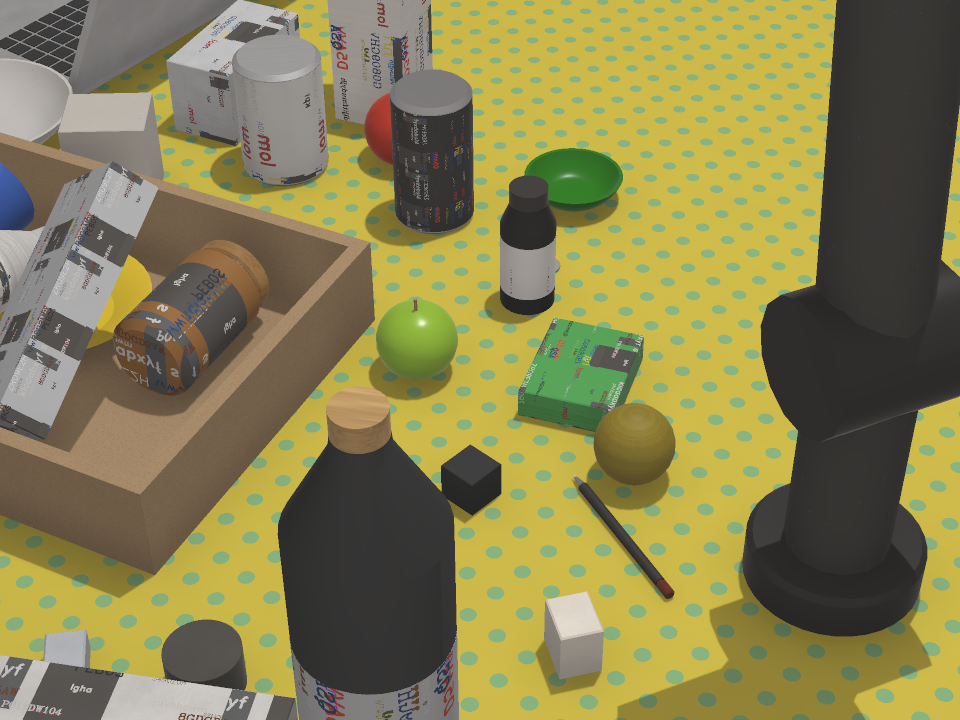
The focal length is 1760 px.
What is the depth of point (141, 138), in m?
1.435
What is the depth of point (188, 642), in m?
1.083
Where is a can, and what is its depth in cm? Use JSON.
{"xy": [281, 109], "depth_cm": 146.0}
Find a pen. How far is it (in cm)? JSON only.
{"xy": [625, 539], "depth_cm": 118.1}
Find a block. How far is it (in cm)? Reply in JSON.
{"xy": [471, 479], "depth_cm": 119.4}
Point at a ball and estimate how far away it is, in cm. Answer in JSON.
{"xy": [634, 444], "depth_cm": 119.3}
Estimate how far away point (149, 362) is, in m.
1.278
